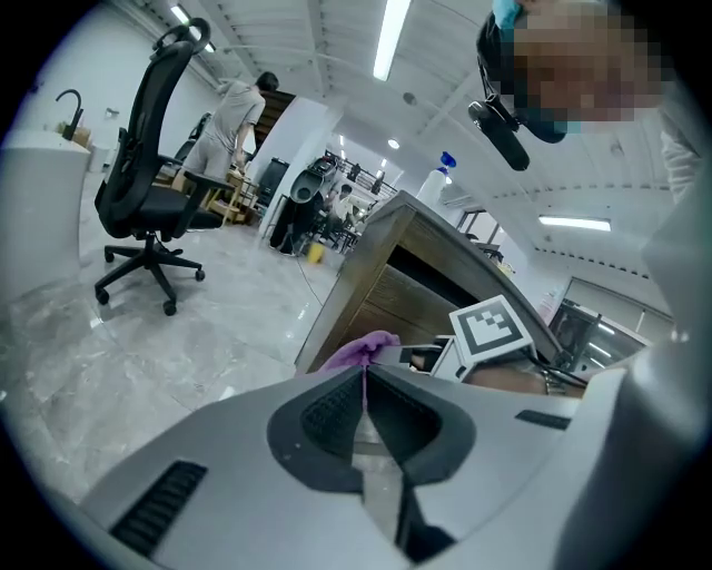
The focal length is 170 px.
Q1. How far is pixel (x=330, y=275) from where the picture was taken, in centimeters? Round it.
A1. 244 centimeters.

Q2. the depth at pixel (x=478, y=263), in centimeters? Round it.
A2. 24 centimeters.

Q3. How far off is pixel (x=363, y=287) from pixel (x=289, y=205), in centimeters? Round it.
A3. 229 centimeters.

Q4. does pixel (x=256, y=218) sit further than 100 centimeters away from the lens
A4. Yes.

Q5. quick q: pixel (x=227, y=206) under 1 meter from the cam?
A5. No.

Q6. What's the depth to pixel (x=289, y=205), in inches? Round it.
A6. 79 inches.

